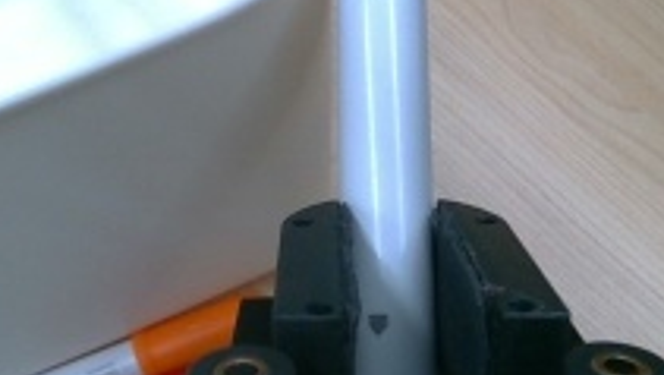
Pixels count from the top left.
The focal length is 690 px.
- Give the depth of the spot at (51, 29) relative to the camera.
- Depth: 29.0 cm.
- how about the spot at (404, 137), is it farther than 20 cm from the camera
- no
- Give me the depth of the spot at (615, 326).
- The depth is 23.6 cm.
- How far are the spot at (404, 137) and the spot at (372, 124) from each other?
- Best guess: 0.5 cm.
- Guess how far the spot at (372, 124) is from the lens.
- About 10.2 cm.
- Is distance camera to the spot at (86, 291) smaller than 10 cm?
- no
